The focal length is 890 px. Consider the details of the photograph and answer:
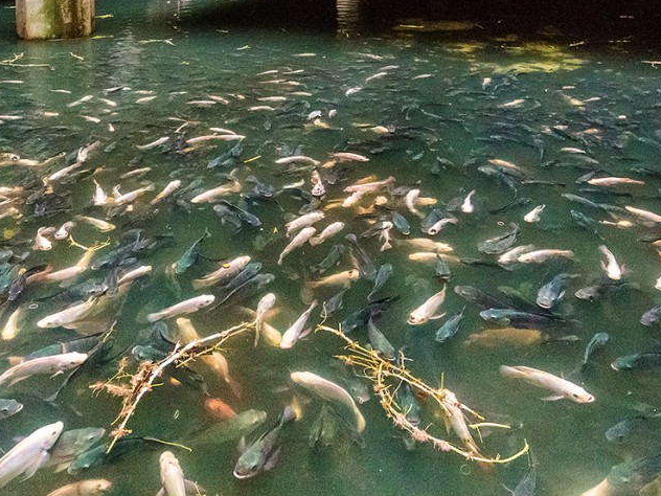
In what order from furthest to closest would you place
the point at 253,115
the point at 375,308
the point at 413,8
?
the point at 413,8
the point at 253,115
the point at 375,308

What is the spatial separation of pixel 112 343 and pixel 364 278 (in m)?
1.52

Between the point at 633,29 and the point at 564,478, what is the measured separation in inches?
503

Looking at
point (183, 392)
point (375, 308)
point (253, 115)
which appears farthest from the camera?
point (253, 115)

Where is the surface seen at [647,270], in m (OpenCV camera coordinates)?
(1.77, 0.12, 5.18)

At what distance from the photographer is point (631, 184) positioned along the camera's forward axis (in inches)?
263

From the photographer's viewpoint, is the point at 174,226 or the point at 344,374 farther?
the point at 174,226

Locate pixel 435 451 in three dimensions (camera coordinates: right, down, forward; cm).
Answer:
(40, 78, 354)

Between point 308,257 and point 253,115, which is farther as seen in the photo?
point 253,115

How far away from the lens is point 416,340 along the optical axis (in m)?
4.38

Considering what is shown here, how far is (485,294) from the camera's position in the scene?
4.85 meters

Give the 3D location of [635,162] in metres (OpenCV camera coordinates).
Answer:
(2.40, -0.68, 7.25)

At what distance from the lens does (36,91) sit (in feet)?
32.2

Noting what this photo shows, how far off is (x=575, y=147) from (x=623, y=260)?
259 centimetres

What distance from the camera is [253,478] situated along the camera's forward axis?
334cm

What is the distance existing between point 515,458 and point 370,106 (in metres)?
6.27

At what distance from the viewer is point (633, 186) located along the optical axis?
6637mm

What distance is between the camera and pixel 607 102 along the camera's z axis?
9.54 m

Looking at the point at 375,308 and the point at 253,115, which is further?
the point at 253,115

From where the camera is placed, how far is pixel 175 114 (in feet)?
28.9

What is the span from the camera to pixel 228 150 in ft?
24.4

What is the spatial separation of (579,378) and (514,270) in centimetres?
119

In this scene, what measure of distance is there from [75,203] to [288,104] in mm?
3685
